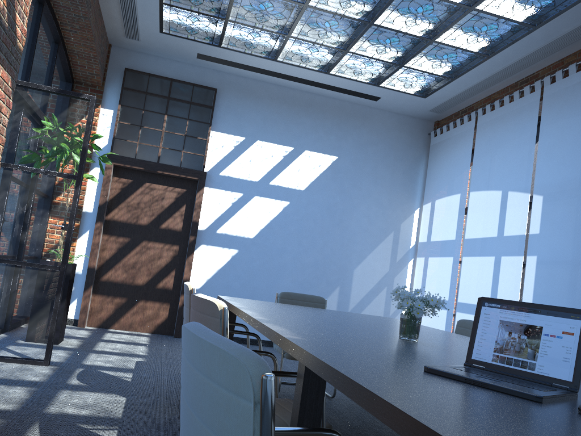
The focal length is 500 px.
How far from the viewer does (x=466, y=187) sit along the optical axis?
7.08 m

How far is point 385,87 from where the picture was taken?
7330 millimetres

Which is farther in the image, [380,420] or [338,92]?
[338,92]

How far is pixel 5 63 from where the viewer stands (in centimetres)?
328

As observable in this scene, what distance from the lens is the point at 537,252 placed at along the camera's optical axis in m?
5.53

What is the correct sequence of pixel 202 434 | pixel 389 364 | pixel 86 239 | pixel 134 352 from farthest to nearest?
pixel 86 239
pixel 134 352
pixel 389 364
pixel 202 434

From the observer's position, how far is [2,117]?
3372mm

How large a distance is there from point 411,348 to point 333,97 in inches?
247

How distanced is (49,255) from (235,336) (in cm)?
352

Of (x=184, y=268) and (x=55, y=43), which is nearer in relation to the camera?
(x=55, y=43)

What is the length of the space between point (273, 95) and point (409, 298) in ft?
18.4

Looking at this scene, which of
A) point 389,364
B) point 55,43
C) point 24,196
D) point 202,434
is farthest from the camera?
point 55,43

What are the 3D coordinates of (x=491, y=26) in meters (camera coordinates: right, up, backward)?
(2.15, 2.25, -5.37)

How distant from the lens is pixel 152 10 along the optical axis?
19.8 feet

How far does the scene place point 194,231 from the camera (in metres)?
7.30

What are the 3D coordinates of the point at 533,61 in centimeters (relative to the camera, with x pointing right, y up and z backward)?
(286, 208, -591)

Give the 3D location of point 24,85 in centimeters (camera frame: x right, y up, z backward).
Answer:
(-236, 136, -447)

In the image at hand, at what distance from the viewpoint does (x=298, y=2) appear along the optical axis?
542cm

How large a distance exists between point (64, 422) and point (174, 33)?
17.0 ft

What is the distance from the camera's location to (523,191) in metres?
5.92

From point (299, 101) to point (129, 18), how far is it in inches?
108

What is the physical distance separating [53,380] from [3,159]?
6.52 ft

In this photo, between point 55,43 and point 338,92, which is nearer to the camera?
point 55,43
